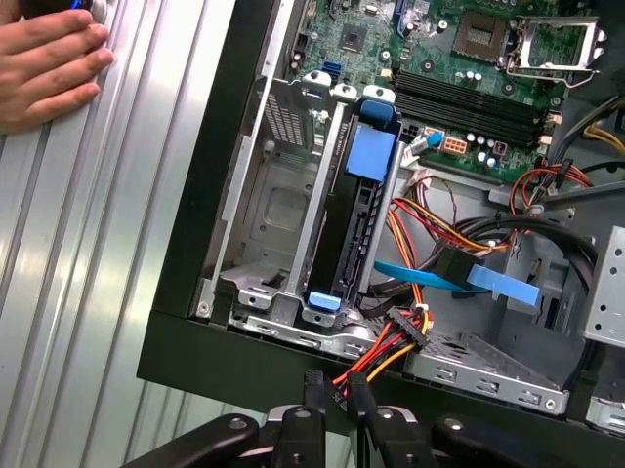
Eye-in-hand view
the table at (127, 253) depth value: 14.4in
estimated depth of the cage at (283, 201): 14.2in
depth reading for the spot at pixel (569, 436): 7.4in
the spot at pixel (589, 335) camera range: 7.8in
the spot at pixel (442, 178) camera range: 13.9in
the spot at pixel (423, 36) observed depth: 13.6in
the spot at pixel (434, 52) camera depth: 13.6in
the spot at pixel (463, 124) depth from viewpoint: 13.3in
